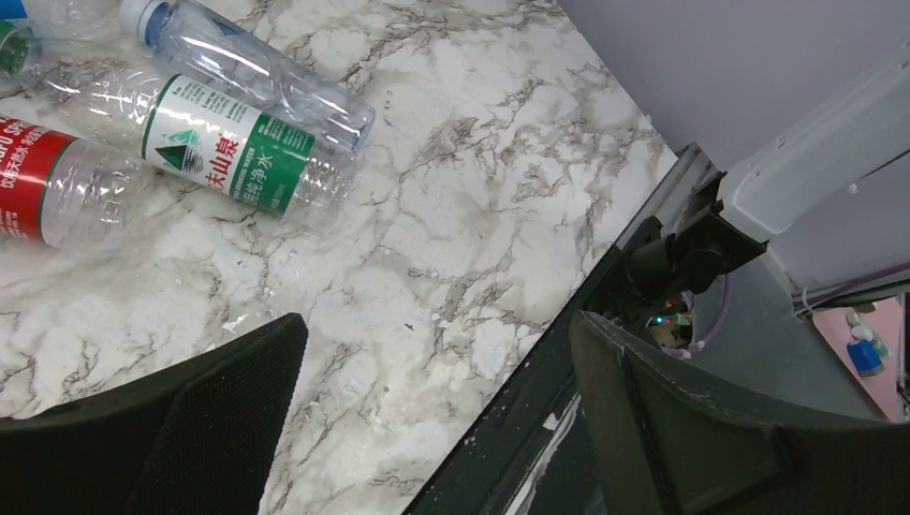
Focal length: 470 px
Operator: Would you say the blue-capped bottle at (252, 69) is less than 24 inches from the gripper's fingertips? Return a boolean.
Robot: True
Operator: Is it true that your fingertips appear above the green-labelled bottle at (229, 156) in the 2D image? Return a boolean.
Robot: False
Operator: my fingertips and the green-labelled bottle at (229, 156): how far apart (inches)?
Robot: 8.6 inches
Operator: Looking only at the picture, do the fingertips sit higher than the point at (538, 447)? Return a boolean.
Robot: True
